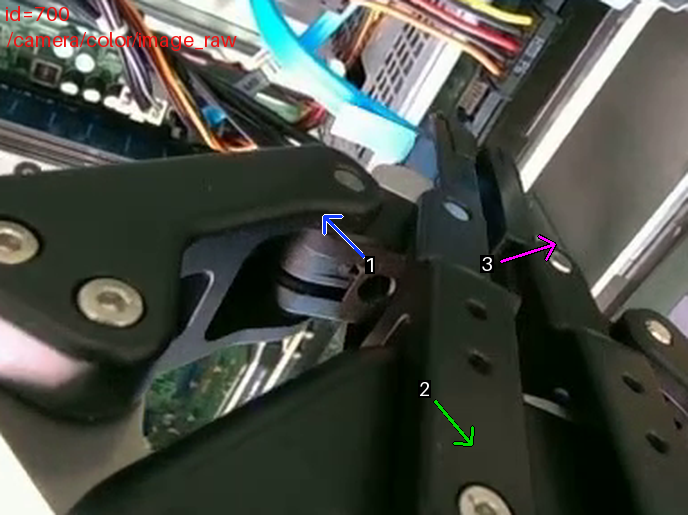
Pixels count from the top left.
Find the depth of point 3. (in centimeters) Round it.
13
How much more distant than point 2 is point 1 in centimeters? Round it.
4
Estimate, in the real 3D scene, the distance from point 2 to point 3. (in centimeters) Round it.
7
